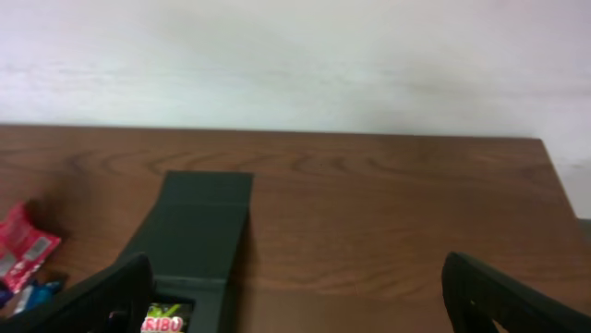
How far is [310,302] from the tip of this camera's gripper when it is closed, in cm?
47.5

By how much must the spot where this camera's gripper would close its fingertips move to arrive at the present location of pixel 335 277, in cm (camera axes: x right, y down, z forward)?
(7.8, 16.8, 44.7)

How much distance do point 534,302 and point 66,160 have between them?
877 mm

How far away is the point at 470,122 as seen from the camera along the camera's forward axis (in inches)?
26.18

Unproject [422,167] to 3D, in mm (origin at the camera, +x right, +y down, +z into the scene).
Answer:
(282, 6, 650)

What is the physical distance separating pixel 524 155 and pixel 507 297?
2.449 feet

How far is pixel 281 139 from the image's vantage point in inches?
27.88

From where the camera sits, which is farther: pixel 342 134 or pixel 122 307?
pixel 342 134

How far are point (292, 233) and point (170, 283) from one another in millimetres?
231

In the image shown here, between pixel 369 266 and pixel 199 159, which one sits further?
pixel 199 159

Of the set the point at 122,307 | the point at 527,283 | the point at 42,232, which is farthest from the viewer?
the point at 42,232

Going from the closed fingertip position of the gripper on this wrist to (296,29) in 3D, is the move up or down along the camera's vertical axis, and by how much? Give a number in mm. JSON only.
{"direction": "up", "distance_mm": 274}

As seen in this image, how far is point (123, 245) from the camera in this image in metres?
0.592

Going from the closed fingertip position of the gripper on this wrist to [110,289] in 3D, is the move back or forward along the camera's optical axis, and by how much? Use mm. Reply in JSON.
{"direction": "back", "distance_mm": 20}

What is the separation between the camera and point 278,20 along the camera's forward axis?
51.8 cm

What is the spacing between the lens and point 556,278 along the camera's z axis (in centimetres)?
51.9

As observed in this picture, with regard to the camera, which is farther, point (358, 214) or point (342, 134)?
point (342, 134)

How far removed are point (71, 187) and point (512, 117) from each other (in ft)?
3.235

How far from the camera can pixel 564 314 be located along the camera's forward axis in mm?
58

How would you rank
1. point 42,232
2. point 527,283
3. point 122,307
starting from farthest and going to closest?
point 42,232 → point 527,283 → point 122,307

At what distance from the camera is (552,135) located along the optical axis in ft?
2.214

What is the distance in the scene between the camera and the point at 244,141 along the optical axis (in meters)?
0.712

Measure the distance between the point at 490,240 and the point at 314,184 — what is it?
1.154 ft

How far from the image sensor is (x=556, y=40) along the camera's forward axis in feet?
1.638

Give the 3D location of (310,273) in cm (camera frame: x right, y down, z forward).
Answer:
(3.3, 19.8, 54.7)

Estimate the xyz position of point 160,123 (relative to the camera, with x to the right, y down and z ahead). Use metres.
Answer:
(-0.334, -0.104, 0.753)

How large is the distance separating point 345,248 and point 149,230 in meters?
0.374
